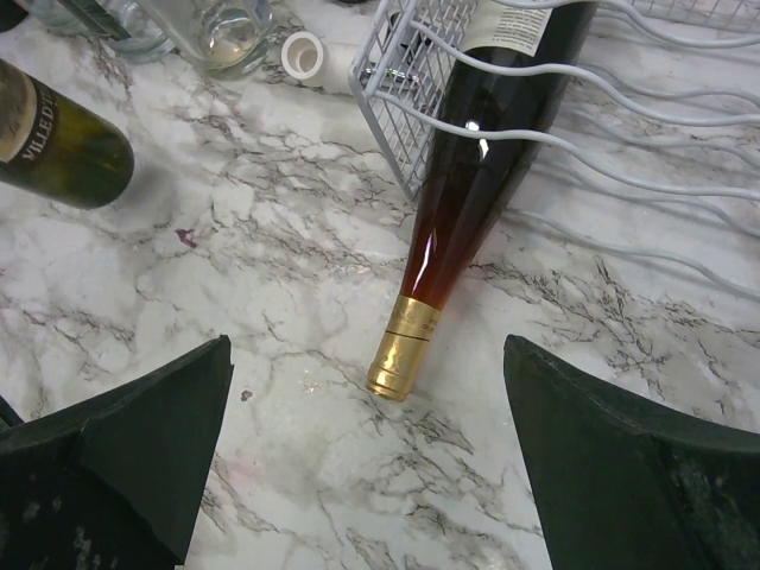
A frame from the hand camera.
**If a hook dragged the wine bottle at <62, 153> horizontally until it reached the nearer side edge of the picture, would it move right or left?**
left

**The wine bottle at <62, 153> should sit in the middle of the final image. Adding canvas is not allowed, only trimming: which side, right or left?**
right

